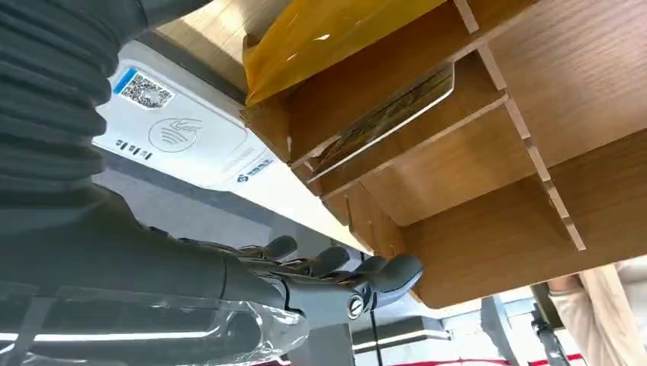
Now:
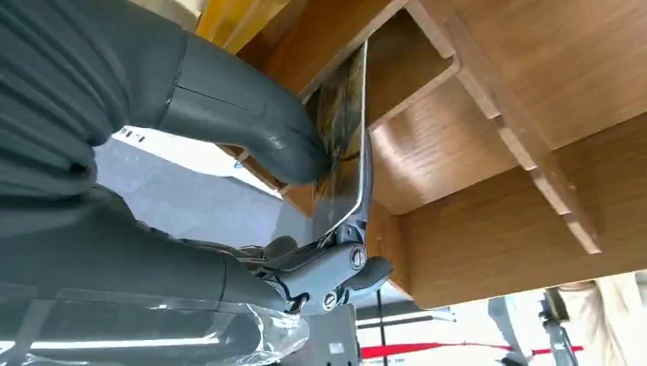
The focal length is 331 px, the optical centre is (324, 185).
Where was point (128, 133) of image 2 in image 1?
[130, 148]
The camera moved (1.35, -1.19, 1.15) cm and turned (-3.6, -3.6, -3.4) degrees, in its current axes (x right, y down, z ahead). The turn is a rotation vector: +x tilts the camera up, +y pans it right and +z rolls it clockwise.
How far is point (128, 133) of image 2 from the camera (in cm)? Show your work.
In image 1: (130, 148)
Lens distortion: small
Without the rotation = (130, 148) rotated by (3.6, 3.6, 3.4) degrees = (158, 118)
Disparity in x = 158 - 128 = 30 px
Pixels from centre = 158 - 324 = -166 px
Depth = (focal length * move right - pixels from centre * move ahead) / disparity = (331 * 1.35 - (-166) * 1.15) / 30 = (446.85 - (-190.9)) / 30 = 637.75 / 30 = 21.3 cm
